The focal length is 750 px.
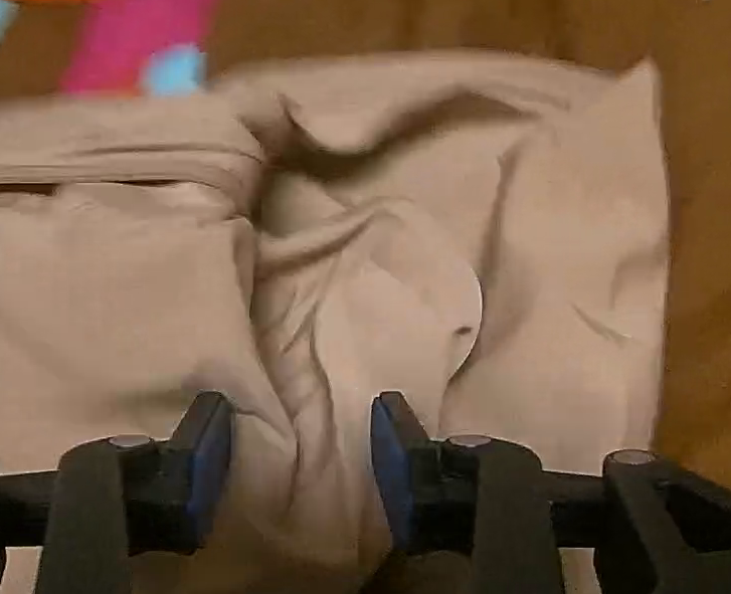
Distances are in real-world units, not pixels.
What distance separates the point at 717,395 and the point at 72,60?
1.125 ft

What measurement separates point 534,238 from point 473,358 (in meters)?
0.04

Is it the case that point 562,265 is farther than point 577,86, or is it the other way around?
point 577,86

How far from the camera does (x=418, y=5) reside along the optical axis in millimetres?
301

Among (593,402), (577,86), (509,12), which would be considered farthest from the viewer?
(509,12)

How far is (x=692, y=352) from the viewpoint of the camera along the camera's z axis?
0.616ft

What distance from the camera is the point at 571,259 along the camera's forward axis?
0.19 m

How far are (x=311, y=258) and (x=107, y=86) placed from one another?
7.90 inches

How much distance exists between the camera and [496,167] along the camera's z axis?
214 mm

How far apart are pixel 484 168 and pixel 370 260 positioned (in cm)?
5.7

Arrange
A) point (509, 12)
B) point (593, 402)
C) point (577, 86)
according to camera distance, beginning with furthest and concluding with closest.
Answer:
1. point (509, 12)
2. point (577, 86)
3. point (593, 402)

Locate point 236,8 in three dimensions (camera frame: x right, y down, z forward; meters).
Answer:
(-0.061, -0.139, 0.341)

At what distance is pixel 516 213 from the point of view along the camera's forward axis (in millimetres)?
196

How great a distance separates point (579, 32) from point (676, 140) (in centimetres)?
6.1

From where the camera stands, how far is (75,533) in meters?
0.07

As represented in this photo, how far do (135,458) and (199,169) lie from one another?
0.10 metres

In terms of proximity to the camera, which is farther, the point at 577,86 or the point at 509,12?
the point at 509,12

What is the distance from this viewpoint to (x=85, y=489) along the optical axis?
0.08m

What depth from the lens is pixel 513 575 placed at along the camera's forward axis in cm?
6.8

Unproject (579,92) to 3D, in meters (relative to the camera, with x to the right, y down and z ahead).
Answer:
(0.067, -0.062, 0.221)

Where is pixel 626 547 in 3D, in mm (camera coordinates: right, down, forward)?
(30, 29, 79)

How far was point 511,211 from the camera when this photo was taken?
0.20 m
